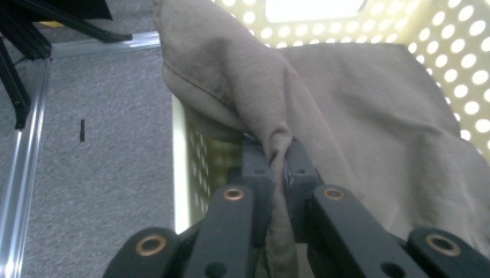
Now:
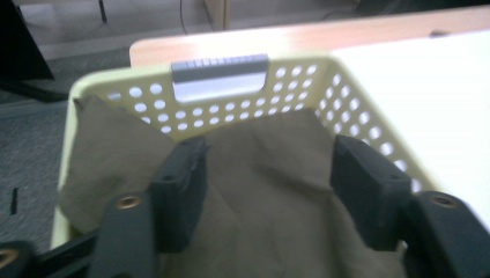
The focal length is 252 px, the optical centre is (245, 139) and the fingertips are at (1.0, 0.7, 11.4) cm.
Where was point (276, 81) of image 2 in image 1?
[377, 2]
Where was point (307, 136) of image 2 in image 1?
[401, 69]
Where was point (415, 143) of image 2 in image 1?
out of view
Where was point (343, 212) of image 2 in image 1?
[439, 149]
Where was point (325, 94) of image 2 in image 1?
[429, 22]
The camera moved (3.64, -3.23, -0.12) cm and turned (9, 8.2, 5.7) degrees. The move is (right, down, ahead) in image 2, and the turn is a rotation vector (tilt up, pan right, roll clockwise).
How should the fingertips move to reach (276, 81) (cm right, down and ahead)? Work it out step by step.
Match in image 1: (377, 2)
Lens distortion: small
Without the rotation = (377, 2) rotated by (-9, -8.2, -5.7) degrees = (316, 46)
Shift in x = 316 - 276 = 40 px
Pixels from centre = 316 - 245 = 71 px
Depth = (focal length · move right - pixels from centre · move ahead) / shift = (252 · 3.64 - 71 · (-0.12)) / 40 = (917.28 - (-8.52)) / 40 = 925.8 / 40 = 23.1 cm
Right of the camera = (x - centre x) · depth / focal length = (276 - 245) · 23.1 / 252 = 2.8 cm
Down from the camera = (y - centre y) · depth / focal length = (81 - 139) · 23.1 / 252 = -5.3 cm
From the fingertips = (right, down, depth) - fingertips = (2.8, -5.3, 23.1) - (1.0, 0.7, 11.4) = (1.8, -6.0, 11.7) cm
Is that point where the fingertips would close? no
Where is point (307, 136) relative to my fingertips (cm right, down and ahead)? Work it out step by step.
Match in image 1: (401, 69)
Lens distortion: small
Without the rotation = (401, 69) rotated by (-9, -8.2, -5.7) degrees = (346, 102)
Shift in x = 346 - 307 = 39 px
Pixels from centre = 346 - 245 = 101 px
Depth = (focal length · move right - pixels from centre · move ahead) / shift = (252 · 3.64 - 101 · (-0.12)) / 39 = (917.28 - (-12.12)) / 39 = 929.4 / 39 = 23.8 cm
Right of the camera = (x - centre x) · depth / focal length = (307 - 245) · 23.8 / 252 = 5.9 cm
Down from the camera = (y - centre y) · depth / focal length = (136 - 139) · 23.8 / 252 = -0.3 cm
From the fingertips = (right, down, depth) - fingertips = (5.9, -0.3, 23.8) - (1.0, 0.7, 11.4) = (4.9, -1.0, 12.4) cm
Is that point where the fingertips would close? no
